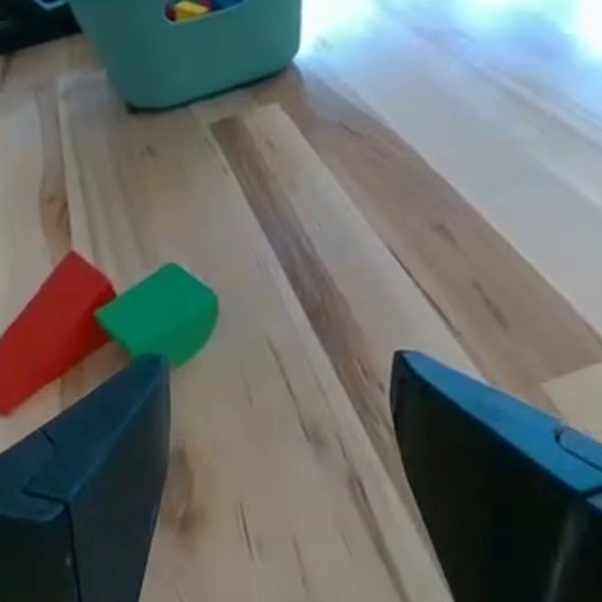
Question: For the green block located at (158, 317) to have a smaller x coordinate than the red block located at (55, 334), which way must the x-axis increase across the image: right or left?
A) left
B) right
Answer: A) left

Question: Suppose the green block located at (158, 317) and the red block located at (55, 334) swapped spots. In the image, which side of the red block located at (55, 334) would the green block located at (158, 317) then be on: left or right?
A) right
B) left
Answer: B) left

